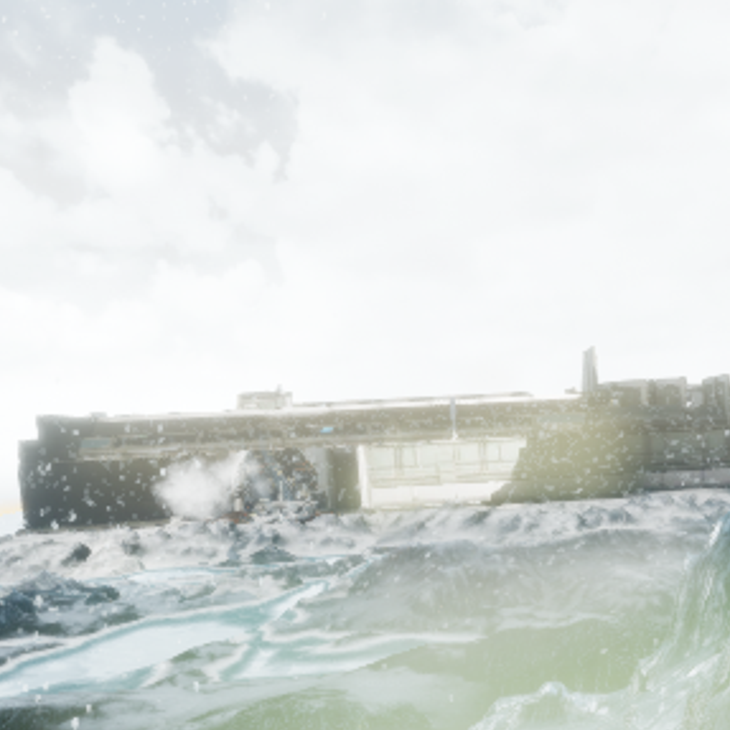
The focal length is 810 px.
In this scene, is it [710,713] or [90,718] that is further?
[90,718]

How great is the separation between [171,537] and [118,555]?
6.63ft

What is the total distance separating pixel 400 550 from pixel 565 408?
730 inches

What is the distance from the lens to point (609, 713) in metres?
7.69

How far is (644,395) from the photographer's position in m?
35.8

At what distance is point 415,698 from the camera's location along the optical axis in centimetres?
1091

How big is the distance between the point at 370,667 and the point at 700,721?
32.8 feet

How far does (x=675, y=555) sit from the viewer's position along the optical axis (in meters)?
19.0

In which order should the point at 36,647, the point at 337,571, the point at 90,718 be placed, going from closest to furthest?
the point at 90,718 < the point at 36,647 < the point at 337,571

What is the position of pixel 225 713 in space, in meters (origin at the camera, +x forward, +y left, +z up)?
(11.12, 1.93, -4.91)

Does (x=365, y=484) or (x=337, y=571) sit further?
(x=365, y=484)

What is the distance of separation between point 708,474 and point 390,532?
46.5 ft

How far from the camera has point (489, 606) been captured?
55.0 feet

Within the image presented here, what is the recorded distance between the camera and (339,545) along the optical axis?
29.8 m

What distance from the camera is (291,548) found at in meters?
30.1

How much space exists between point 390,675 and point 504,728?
3534 millimetres

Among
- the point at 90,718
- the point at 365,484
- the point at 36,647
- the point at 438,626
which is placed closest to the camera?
the point at 90,718

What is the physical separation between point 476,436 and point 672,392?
934 cm

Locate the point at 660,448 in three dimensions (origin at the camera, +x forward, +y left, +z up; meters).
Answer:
(33.60, -12.80, -3.69)

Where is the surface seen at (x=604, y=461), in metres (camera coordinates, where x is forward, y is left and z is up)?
(33.79, -10.36, -4.26)

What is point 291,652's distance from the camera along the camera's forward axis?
53.5 ft

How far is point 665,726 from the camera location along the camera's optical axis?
609cm
